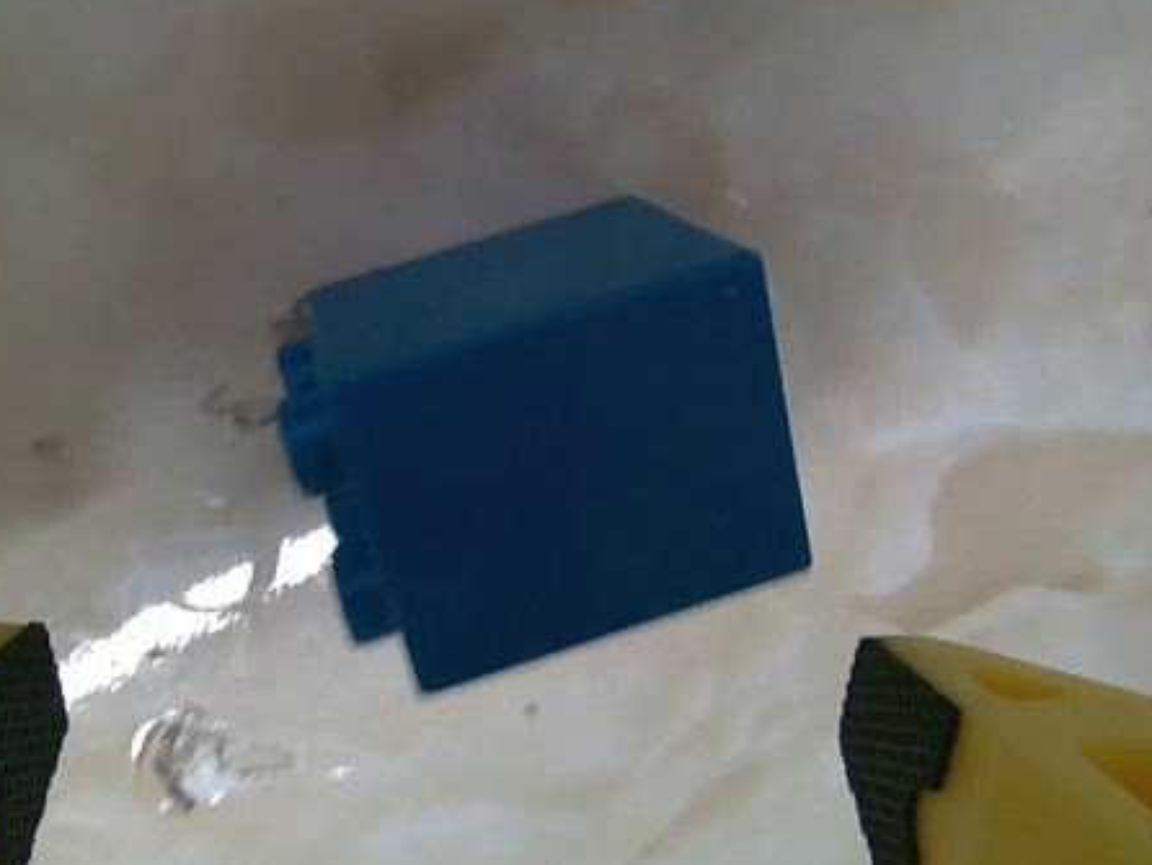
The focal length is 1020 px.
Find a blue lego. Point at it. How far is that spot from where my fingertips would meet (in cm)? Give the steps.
Where the fingertips would meet: at (454, 681), depth ≈ 9.4 cm
Blue lego: at (533, 419), depth ≈ 8.4 cm
Forward = object depth − fingertip depth = 8.4 − 9.4 = -1.0 cm
Right of the fingertips ≈ 0.6 cm
Down from the fingertips ≈ -2.5 cm
Total distance = √(forward² + right² + down²) = √((-1.0)² + 0.6² + (-2.5)²) = 2.8 cm
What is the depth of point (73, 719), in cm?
12.0
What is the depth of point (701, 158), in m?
0.115
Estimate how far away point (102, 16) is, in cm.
10.1
